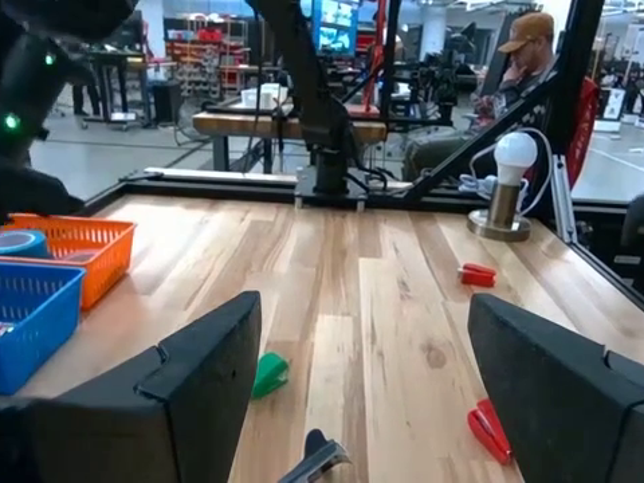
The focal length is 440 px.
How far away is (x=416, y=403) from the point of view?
34.6cm

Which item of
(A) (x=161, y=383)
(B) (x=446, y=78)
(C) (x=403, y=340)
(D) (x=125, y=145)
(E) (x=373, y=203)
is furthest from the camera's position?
(D) (x=125, y=145)

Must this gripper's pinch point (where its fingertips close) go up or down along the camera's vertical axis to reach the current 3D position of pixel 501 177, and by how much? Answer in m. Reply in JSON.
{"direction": "up", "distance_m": 0.122}

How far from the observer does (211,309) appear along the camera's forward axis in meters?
0.46

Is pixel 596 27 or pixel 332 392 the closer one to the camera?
pixel 332 392

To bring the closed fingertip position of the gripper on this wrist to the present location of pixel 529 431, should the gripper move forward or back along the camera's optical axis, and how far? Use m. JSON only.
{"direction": "back", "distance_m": 0.029}

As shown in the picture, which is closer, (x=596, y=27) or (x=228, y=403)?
(x=228, y=403)

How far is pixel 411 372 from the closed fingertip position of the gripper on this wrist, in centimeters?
29.6

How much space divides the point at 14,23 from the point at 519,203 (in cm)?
69.5

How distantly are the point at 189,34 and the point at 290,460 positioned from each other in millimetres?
4015

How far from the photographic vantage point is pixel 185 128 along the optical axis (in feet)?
13.10

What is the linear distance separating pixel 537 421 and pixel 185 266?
1.695 feet

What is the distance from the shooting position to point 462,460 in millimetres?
295

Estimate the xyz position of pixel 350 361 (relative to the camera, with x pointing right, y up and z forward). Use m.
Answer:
(0.026, -0.109, 0.391)

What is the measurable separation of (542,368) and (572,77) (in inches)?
31.07

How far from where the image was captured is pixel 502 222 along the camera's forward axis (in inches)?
27.64

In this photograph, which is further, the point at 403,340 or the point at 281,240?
the point at 281,240

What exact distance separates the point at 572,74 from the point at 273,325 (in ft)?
2.11

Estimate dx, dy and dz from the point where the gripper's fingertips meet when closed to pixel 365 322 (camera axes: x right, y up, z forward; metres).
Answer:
(0.034, -0.065, 0.343)

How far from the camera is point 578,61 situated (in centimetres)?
69.3

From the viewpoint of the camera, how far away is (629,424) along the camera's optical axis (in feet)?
0.19

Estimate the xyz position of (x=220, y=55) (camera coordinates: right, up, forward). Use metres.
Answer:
(-0.842, 1.547, 3.633)

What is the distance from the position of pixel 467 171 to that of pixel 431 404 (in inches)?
23.69

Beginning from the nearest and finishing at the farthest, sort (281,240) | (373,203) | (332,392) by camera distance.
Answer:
(332,392), (281,240), (373,203)

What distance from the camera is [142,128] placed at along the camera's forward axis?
4214 millimetres

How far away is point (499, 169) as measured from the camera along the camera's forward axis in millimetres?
689

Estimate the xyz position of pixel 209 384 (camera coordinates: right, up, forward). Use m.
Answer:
(-0.019, -0.024, 0.073)
